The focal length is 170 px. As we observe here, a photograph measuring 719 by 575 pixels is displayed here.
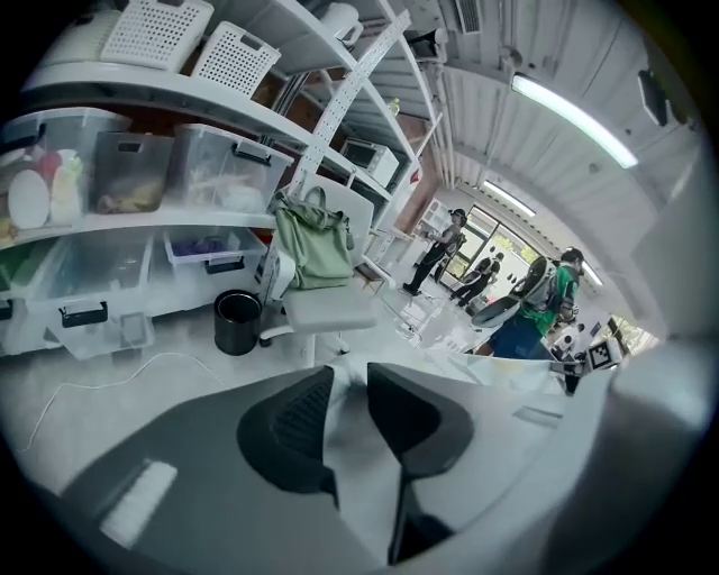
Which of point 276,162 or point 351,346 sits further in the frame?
point 351,346

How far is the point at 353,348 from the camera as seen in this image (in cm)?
117.8

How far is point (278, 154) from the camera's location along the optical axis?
1.777 feet

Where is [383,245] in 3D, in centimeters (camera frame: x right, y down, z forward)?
(42.9, -59.8, 243.7)

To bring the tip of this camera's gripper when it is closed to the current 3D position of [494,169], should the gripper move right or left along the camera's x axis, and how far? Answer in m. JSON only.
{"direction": "right", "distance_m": 2.590}

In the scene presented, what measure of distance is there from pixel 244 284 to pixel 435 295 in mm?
3550

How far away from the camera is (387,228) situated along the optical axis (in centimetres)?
194.7

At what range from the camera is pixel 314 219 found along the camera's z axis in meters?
0.722

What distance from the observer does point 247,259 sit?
2.272ft

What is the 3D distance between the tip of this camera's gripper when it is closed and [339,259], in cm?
75.0

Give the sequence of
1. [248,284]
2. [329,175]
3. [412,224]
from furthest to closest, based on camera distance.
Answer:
[412,224], [329,175], [248,284]

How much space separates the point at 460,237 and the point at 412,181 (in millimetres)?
1268

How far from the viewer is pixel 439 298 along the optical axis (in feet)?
11.494

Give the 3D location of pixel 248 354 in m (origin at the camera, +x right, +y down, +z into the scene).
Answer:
(-0.545, 0.355, 0.760)

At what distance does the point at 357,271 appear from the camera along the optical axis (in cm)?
130.6

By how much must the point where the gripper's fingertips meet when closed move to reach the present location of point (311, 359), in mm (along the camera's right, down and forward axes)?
(-240, 350, 754)

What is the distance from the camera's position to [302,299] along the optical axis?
0.660m

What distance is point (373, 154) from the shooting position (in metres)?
1.084

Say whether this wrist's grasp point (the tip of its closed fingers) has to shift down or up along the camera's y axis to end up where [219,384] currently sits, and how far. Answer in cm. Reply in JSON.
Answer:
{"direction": "down", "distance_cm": 38.1}

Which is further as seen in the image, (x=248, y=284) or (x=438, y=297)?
(x=438, y=297)

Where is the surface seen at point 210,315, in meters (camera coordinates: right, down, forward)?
(-0.820, 0.167, 0.791)

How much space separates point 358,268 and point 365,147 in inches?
38.38

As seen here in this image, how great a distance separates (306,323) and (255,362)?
0.434 metres

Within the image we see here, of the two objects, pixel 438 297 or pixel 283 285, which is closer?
pixel 283 285

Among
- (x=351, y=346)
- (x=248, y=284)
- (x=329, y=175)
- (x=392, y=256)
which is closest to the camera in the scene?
(x=248, y=284)

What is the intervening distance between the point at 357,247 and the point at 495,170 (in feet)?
11.301

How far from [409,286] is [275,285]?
2551mm
